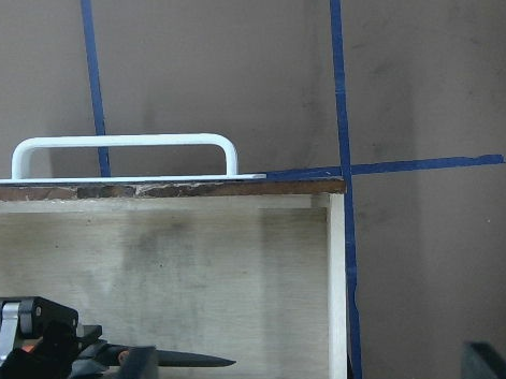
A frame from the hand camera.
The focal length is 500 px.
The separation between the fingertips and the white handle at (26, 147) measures 29.5 centimetres.
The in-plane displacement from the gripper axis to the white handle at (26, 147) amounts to 19.3 centimetres left and 5.7 centimetres up.
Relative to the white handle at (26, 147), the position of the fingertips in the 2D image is lower.
